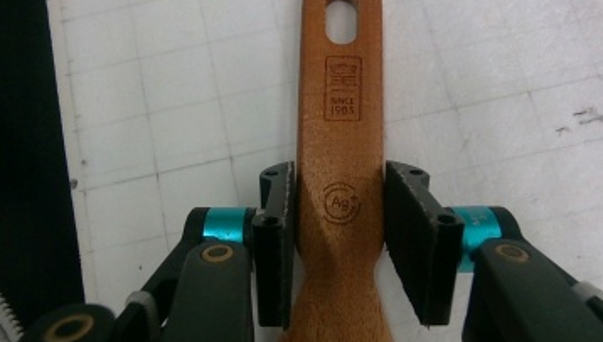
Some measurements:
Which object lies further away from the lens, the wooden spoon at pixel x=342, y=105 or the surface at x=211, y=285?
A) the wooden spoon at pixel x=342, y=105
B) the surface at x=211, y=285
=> A
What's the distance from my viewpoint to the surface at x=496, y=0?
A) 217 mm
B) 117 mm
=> B
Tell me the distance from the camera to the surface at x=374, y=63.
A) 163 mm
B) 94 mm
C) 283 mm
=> B
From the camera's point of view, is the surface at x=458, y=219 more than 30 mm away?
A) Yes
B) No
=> A
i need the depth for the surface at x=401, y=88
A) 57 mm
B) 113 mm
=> B
